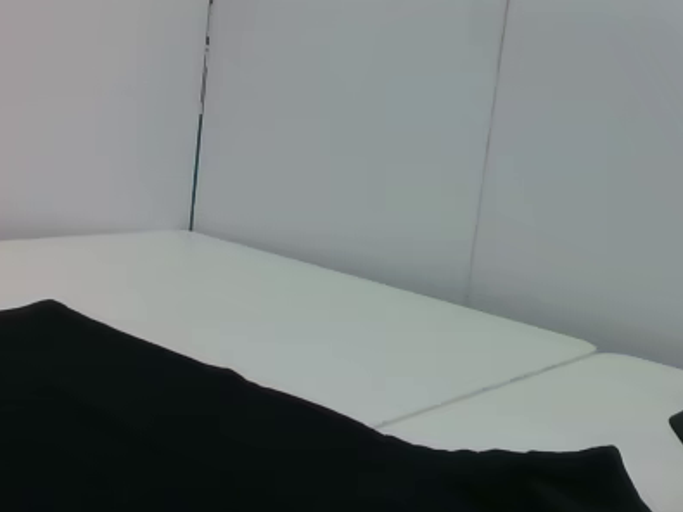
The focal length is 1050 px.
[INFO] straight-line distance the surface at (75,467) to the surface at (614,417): 39.7 cm
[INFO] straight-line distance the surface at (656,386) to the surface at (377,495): 37.7 cm
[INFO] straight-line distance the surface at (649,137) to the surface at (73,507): 64.2 cm
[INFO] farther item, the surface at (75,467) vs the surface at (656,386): the surface at (656,386)
